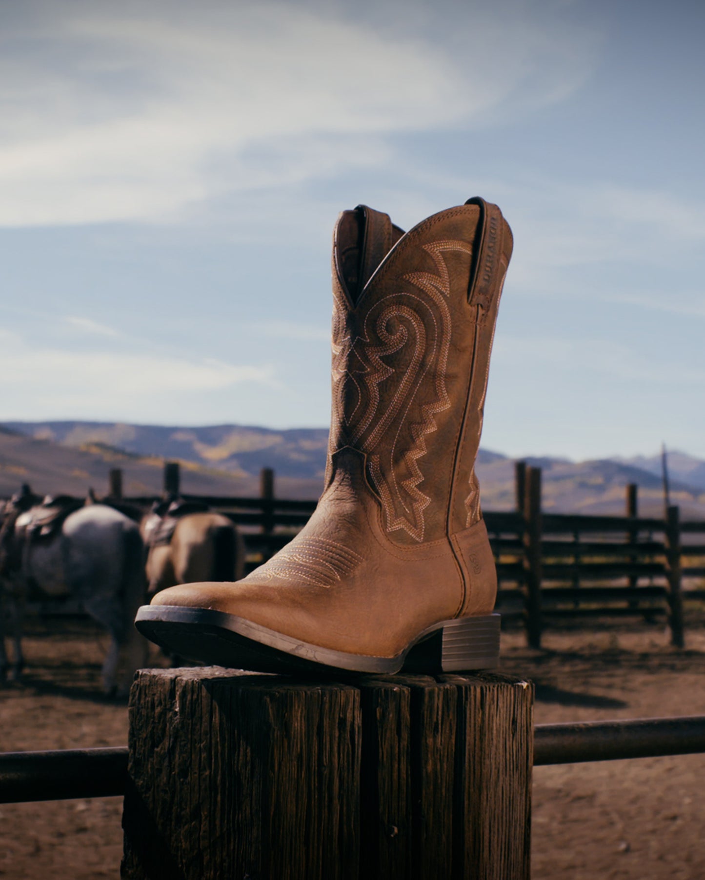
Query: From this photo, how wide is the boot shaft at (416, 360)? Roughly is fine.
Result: 13 cm
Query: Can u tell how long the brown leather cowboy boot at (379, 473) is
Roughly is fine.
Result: 40 cm
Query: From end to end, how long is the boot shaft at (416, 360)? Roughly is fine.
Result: 27 cm
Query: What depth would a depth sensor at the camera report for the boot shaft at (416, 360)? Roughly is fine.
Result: 106 cm
